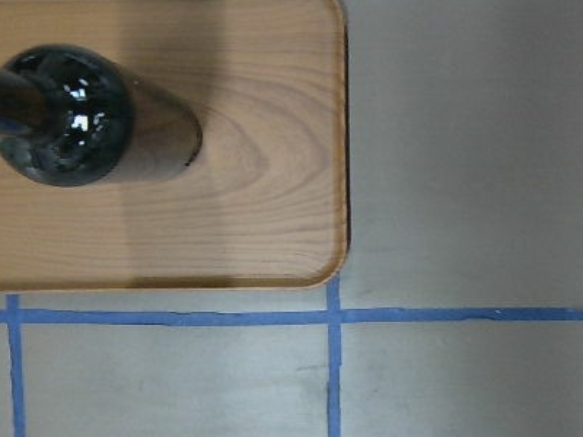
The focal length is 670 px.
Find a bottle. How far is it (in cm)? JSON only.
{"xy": [66, 115], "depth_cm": 30.0}
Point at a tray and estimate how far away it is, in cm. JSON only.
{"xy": [251, 50], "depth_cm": 48.7}
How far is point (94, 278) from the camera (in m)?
0.507
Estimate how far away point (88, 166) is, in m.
0.322
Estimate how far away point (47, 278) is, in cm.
50.8
